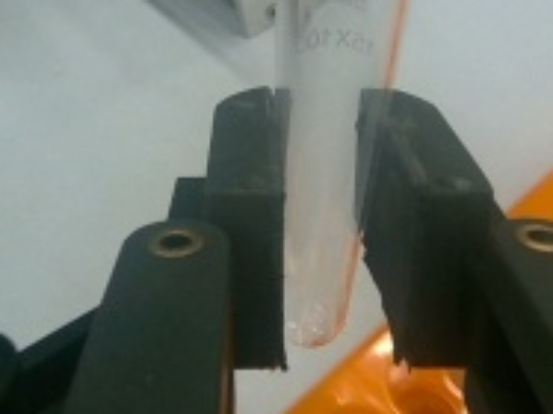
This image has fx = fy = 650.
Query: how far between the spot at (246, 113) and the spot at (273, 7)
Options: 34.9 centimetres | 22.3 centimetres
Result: 22.3 centimetres
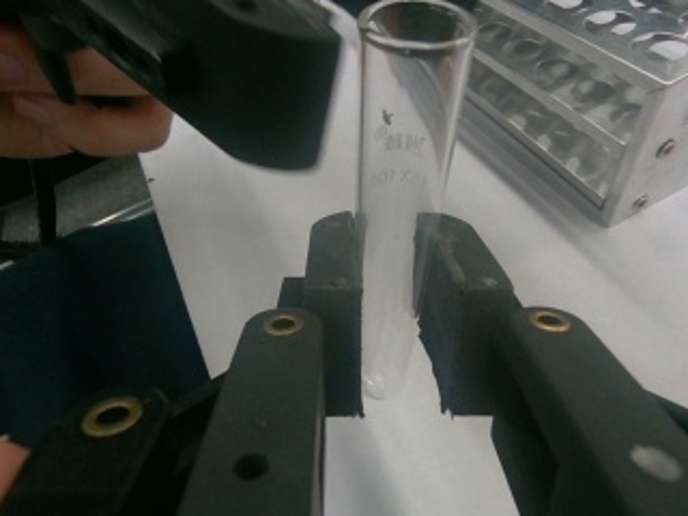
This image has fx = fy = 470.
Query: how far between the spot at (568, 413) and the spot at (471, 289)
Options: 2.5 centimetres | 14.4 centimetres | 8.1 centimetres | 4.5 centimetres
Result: 2.5 centimetres
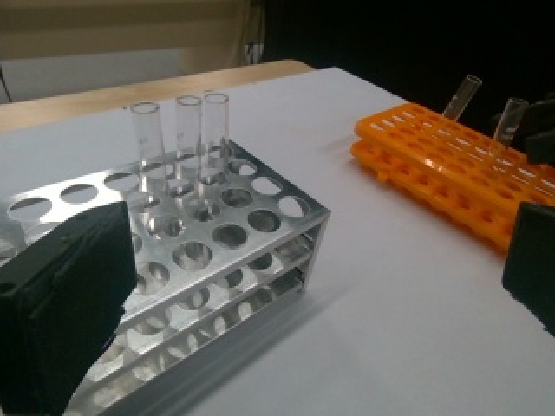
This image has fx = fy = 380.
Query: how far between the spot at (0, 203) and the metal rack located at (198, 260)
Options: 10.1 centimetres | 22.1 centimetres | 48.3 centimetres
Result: 10.1 centimetres
